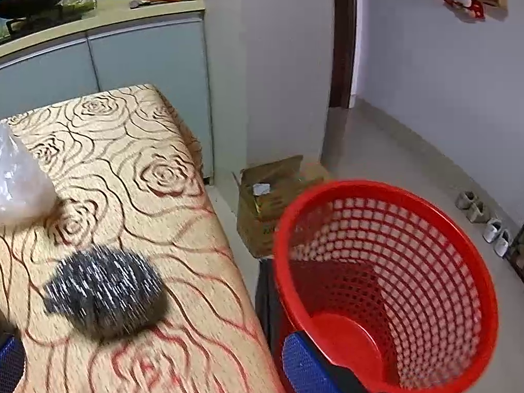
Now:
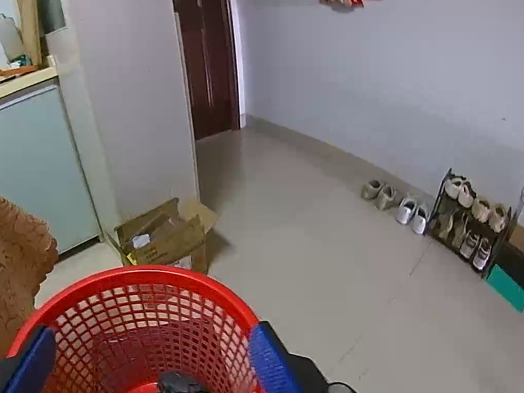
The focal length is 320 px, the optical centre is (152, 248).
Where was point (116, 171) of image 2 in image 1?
[255, 114]
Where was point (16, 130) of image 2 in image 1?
[153, 53]
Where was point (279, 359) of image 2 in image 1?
on the gripper
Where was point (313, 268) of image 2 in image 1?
hidden
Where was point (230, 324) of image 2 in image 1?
[448, 254]
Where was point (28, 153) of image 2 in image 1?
[161, 78]
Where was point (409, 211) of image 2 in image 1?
[495, 231]
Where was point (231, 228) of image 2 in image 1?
hidden
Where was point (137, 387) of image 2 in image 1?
[314, 316]
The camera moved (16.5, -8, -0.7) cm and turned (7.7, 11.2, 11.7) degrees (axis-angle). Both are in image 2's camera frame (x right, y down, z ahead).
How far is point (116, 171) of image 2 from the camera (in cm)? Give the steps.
Match in image 1: (255, 114)
Lens distortion: too large to triangulate
Depth by eye ≈ 95.9 cm
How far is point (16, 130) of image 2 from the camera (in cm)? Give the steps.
Match in image 1: (153, 53)
Lens distortion: too large to triangulate
Depth by eye ≈ 96.5 cm
